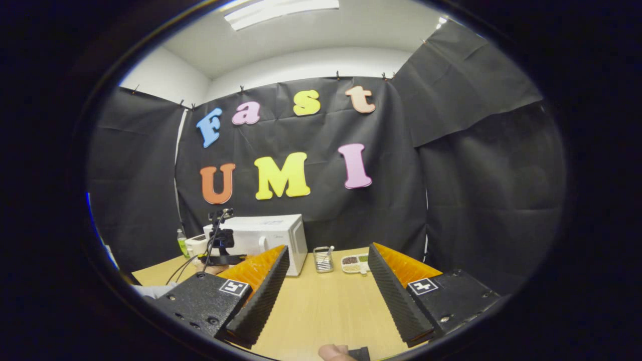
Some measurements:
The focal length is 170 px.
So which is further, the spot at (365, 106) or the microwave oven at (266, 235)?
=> the spot at (365, 106)
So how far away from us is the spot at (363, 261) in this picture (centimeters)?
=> approx. 59.7 cm
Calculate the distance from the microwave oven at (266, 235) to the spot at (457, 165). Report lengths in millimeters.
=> approx. 931 mm
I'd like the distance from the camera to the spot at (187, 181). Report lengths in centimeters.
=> approx. 91.9 cm
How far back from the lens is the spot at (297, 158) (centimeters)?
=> approx. 96.6 cm
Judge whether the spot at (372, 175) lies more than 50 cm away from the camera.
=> yes
